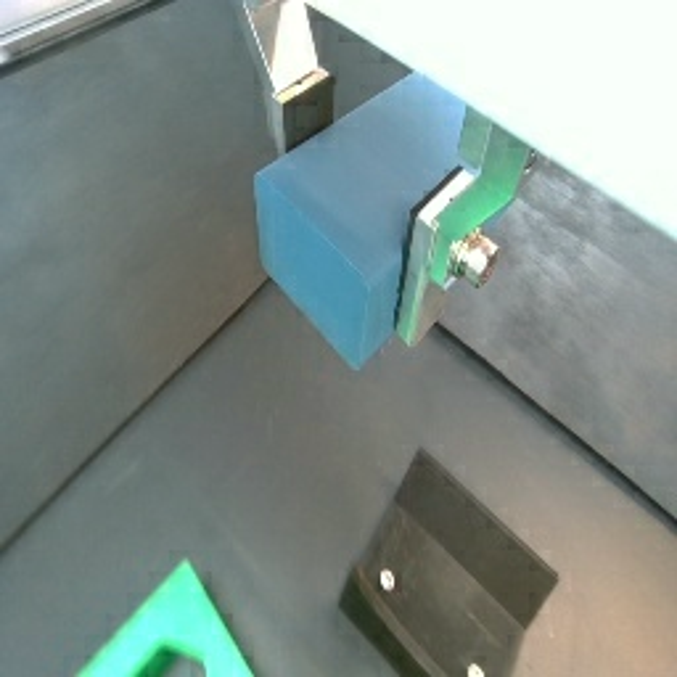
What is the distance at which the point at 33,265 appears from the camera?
30.7cm

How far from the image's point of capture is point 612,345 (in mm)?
370

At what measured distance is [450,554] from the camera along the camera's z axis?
0.325 meters

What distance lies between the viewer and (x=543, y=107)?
0.065m

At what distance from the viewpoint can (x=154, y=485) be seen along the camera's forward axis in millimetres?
337

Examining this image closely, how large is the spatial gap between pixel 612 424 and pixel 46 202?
1.617ft

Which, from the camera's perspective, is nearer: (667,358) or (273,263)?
(273,263)

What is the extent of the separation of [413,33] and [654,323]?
389 mm

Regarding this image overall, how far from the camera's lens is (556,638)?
0.310 m

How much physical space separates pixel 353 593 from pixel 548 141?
0.836 ft

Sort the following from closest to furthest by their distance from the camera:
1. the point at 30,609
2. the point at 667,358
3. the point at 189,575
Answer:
the point at 189,575
the point at 30,609
the point at 667,358

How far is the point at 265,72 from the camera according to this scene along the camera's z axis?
0.133m

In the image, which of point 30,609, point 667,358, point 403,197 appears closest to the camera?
point 403,197

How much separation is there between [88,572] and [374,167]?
307 millimetres

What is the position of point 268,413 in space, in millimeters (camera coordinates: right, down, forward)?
(-56, 49, 375)

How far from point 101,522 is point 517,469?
13.80 inches

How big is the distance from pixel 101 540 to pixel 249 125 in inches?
12.20

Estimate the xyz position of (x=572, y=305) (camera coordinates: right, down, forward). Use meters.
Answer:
(0.224, -0.025, 0.381)

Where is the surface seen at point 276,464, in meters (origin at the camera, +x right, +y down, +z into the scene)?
(-0.046, 0.079, 0.355)

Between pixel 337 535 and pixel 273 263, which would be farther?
pixel 337 535

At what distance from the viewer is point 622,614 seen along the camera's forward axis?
0.322 m

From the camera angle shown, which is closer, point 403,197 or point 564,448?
point 403,197

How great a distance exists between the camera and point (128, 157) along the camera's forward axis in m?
0.345
